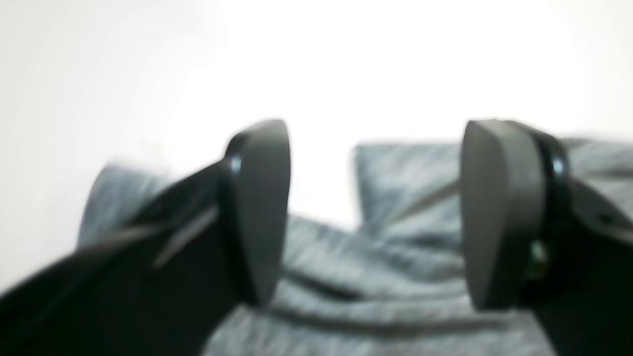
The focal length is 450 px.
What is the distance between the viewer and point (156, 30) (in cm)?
26.2

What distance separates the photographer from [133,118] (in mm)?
237

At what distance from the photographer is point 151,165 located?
22.4 centimetres

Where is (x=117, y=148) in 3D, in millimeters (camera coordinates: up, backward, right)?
(14, -229, -93)

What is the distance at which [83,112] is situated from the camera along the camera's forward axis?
23.8cm

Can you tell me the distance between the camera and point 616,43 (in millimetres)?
264

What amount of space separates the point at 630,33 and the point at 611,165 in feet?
0.364

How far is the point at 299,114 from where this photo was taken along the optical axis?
0.238 m

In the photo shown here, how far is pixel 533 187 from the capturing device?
7.8 centimetres

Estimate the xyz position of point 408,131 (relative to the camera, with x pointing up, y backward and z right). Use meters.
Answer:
(0.024, -0.232, 0.049)

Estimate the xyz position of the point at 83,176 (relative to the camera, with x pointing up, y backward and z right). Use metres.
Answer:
(0.001, -0.222, -0.105)

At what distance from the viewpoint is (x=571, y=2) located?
0.280 meters

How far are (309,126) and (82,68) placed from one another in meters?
0.120

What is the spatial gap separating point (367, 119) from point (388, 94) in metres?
0.021

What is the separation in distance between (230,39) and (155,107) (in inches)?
2.24

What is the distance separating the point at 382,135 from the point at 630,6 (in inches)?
8.36

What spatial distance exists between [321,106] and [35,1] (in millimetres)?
167

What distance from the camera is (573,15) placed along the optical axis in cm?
27.5
